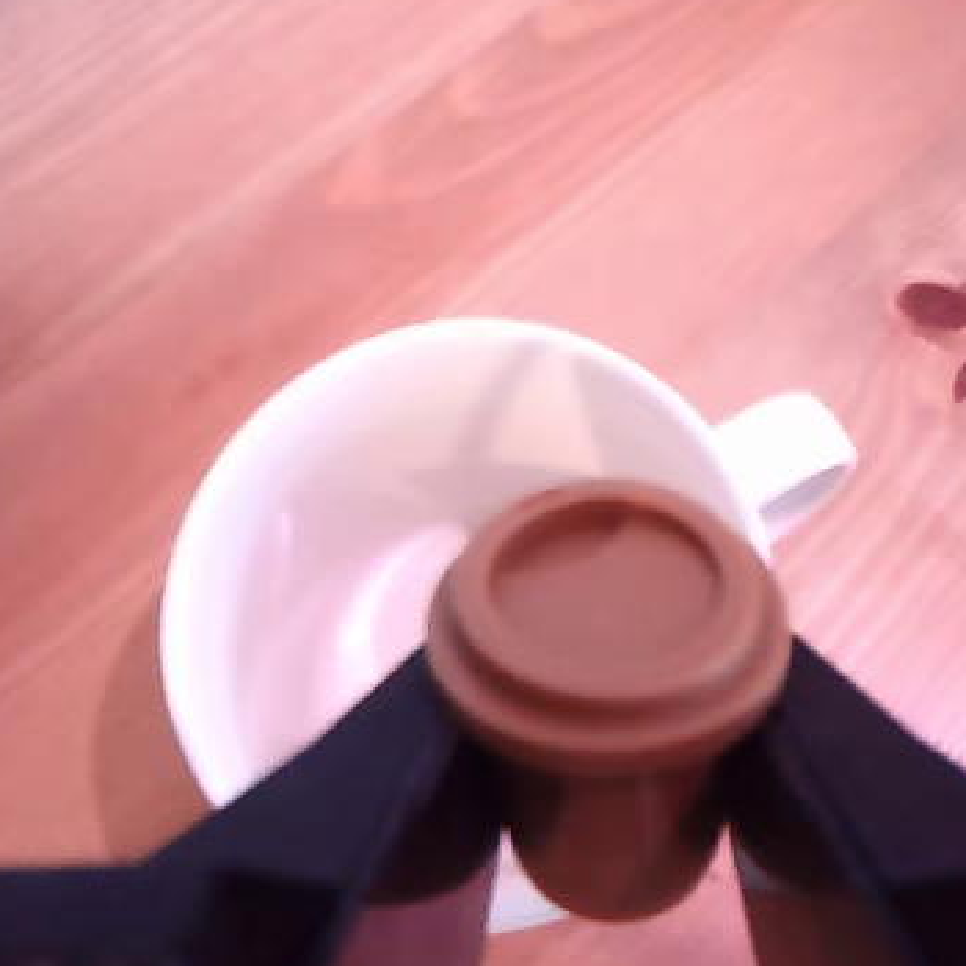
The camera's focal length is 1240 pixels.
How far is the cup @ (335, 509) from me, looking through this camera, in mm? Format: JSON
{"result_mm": 201}
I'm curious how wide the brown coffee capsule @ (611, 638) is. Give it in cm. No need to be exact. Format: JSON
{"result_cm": 3}
